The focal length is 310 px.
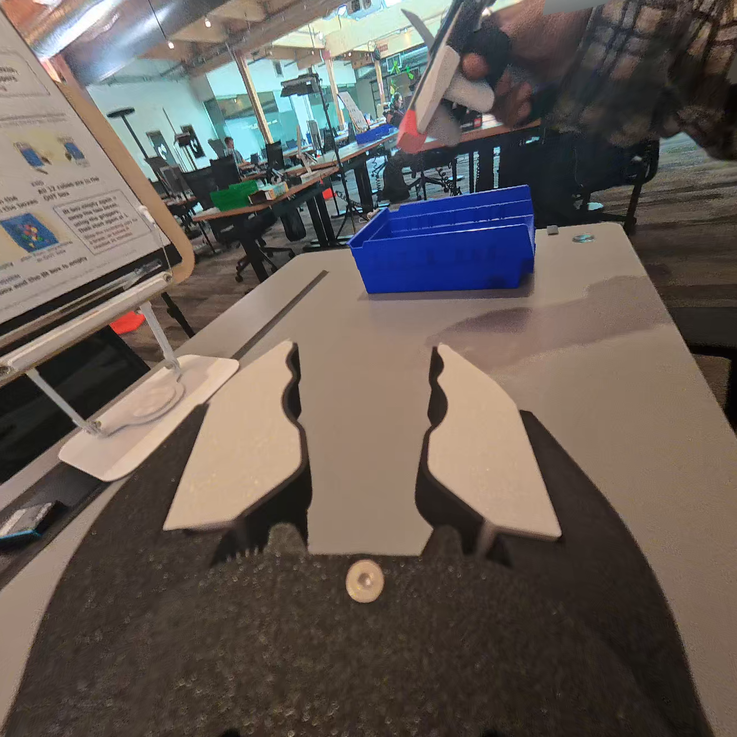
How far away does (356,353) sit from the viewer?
454 mm

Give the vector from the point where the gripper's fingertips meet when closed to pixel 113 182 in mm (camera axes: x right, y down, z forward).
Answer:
(-309, -216, 231)

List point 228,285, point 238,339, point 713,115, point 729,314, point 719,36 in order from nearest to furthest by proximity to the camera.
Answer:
point 719,36 < point 713,115 < point 729,314 < point 238,339 < point 228,285

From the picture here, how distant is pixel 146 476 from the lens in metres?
0.069

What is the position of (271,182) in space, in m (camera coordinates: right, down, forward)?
(-0.914, -1.762, 2.929)

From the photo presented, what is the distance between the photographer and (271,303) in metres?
0.669

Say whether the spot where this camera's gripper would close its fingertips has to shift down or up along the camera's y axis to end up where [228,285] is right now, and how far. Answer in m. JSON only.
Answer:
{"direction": "up", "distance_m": 0.842}

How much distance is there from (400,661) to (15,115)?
53.1 centimetres

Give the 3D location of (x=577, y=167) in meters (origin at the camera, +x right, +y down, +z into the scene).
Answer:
(1.103, -1.058, 1.632)

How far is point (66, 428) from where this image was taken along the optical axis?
0.981 metres

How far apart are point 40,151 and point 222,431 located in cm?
45.5

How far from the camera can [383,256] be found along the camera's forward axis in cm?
52.3

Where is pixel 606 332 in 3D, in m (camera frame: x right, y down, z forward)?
(0.285, -0.043, 0.370)

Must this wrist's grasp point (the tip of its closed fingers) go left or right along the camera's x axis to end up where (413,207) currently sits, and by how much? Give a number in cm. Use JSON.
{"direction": "right", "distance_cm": 9.5}

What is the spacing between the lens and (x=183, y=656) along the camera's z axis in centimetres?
4.1

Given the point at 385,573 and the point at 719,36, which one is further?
the point at 719,36

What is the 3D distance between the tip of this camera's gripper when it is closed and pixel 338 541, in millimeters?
188

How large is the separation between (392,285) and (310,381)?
252 millimetres

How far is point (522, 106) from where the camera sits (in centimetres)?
28.8

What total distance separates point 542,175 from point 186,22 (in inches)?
199.53

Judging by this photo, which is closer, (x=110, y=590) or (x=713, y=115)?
(x=110, y=590)

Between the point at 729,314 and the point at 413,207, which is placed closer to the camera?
the point at 729,314

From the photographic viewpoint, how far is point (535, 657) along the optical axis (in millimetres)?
42

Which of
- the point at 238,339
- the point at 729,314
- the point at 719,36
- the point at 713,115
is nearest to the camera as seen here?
the point at 719,36

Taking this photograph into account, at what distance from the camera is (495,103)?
290mm

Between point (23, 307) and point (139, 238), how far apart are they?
148 millimetres
